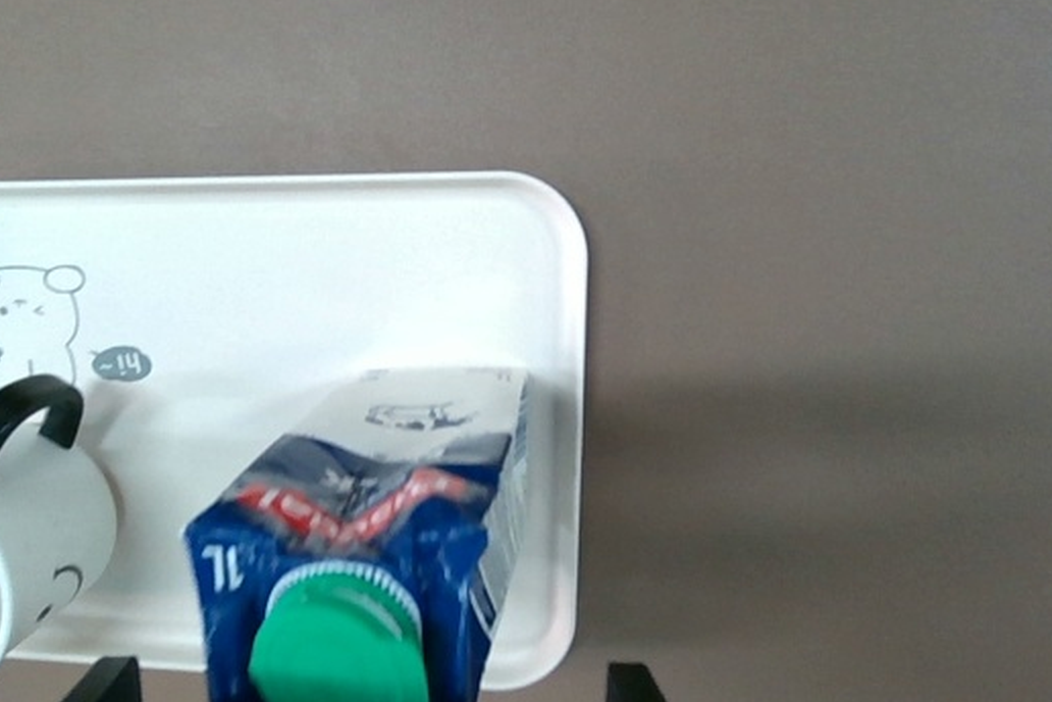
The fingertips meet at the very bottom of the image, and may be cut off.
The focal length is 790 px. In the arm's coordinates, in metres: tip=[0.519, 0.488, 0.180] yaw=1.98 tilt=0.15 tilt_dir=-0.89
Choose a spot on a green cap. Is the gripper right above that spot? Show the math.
Green cap: at (335, 668)
Spot straight below the gripper: (381, 682)
Offset right in the image ≈ -0.006 m
Offset up in the image ≈ 0.012 m
Image right, in the arm's axes = (cos(yaw), sin(yaw)) = (cos(1.98), sin(1.98)) = (-0.398, 0.917)
Image up, in the arm's axes = (-sin(yaw), cos(yaw)) = (-0.917, -0.398)
Move = offset right * image right + offset up * image up = -0.006 * (-0.398, 0.917) + 0.012 * (-0.917, -0.398) = (-0.009, -0.010) m
Target = tip + move = (0.519, 0.488) + (-0.009, -0.010) = (0.510, 0.478) m
Length of the move = sqrt((-0.009)^2 + (-0.010)^2) = 0.013 m
Lined up (within 0.02 m)? 0.013 < 0.02, so yes
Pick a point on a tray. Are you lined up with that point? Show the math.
Tray: at (204, 305)
Spot straight below the gripper: (381, 682)
Offset right in the image ≈ -0.115 m
Offset up in the image ≈ 0.071 m
Image right, in the arm's axes = (cos(yaw), sin(yaw)) = (cos(1.98), sin(1.98)) = (-0.398, 0.917)
Image up, in the arm's axes = (-sin(yaw), cos(yaw)) = (-0.917, -0.398)
Move = offset right * image right + offset up * image up = -0.115 * (-0.398, 0.917) + 0.071 * (-0.917, -0.398) = (-0.019, -0.134) m
Target = tip + move = (0.519, 0.488) + (-0.019, -0.134) = (0.500, 0.354) m
Length of the move = sqrt((-0.019)^2 + (-0.134)^2) = 0.135 m
Lined up (within 0.02 m)? 0.135 >= 0.02, so no
